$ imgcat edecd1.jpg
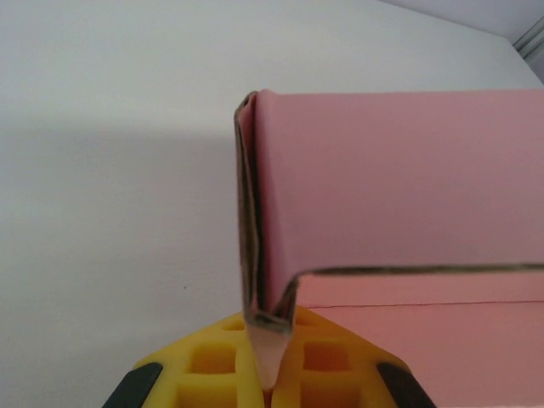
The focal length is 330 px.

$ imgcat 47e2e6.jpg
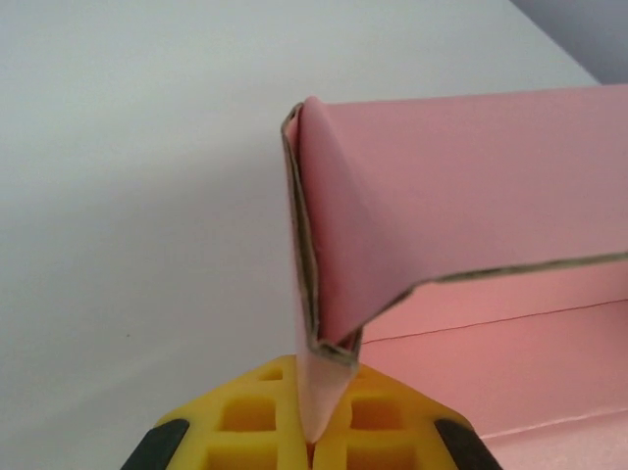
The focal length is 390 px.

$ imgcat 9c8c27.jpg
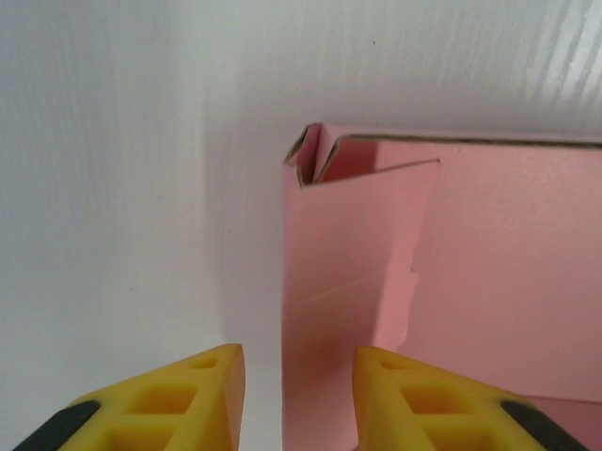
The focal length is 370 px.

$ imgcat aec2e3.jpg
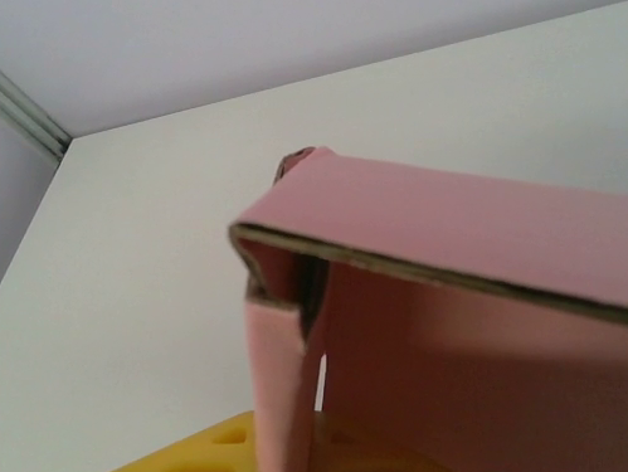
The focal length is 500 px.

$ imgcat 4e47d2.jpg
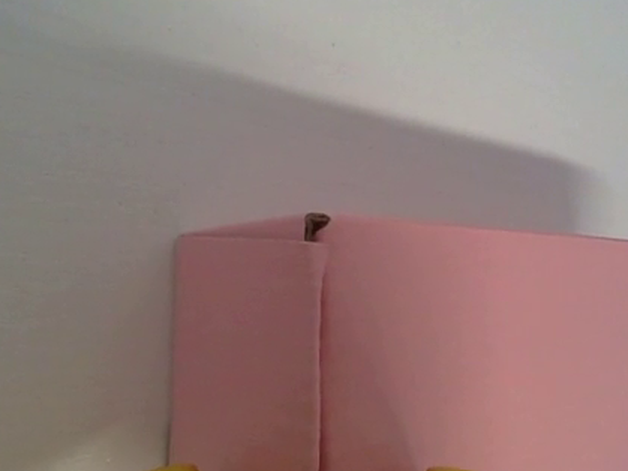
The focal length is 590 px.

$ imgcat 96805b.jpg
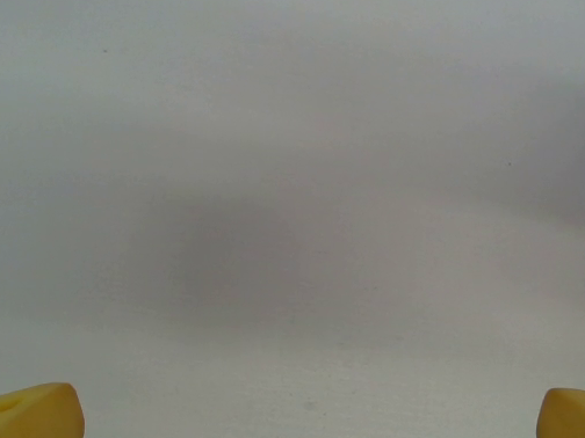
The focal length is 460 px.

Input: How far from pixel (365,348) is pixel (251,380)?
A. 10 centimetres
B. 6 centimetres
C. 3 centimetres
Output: B. 6 centimetres
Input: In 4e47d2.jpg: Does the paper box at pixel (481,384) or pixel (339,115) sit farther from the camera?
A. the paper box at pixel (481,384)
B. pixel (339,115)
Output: B. pixel (339,115)
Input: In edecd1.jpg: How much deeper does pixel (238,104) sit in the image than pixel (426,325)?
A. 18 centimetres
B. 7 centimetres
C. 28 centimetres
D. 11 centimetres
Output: A. 18 centimetres
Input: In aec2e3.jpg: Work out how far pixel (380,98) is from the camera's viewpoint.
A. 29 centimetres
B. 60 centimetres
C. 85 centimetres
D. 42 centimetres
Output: D. 42 centimetres
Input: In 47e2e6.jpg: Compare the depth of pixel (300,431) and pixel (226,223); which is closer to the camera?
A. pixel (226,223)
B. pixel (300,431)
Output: B. pixel (300,431)
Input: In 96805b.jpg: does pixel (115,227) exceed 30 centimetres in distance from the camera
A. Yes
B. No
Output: B. No
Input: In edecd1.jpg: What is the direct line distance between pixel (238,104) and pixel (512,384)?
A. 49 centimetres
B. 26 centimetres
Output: B. 26 centimetres
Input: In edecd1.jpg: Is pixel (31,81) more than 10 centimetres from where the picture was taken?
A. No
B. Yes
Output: B. Yes
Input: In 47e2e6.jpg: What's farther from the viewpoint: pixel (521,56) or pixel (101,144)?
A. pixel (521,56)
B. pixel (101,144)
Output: A. pixel (521,56)
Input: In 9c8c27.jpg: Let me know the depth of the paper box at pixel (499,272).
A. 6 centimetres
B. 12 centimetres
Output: B. 12 centimetres
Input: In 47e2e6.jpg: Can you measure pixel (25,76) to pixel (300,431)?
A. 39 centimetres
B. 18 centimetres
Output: A. 39 centimetres
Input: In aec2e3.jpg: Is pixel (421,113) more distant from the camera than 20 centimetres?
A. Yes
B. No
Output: A. Yes
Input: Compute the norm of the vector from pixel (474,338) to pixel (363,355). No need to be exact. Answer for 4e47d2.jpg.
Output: 2 centimetres
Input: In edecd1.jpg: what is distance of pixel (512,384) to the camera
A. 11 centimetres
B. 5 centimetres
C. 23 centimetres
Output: A. 11 centimetres
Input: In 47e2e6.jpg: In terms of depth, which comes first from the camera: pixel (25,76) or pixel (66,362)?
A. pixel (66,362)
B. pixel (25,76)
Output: A. pixel (66,362)
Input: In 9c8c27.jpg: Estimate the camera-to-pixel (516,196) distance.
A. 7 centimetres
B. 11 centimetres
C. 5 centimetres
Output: B. 11 centimetres
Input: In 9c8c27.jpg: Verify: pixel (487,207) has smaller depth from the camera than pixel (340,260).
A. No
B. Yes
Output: A. No
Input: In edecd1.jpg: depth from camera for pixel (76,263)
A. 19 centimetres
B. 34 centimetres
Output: A. 19 centimetres
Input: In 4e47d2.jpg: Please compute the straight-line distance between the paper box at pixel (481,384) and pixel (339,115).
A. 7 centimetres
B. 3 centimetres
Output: A. 7 centimetres
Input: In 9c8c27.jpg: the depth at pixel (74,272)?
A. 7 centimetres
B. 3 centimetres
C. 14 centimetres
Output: C. 14 centimetres
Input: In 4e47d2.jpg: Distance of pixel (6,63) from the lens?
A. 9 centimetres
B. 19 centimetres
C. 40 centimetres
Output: A. 9 centimetres
